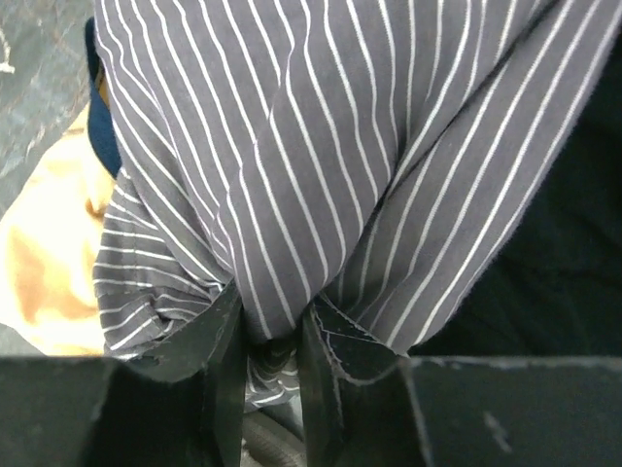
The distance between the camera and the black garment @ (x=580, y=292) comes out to 14.5 centimetres.
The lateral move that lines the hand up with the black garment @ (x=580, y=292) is 10.8 centimetres right.
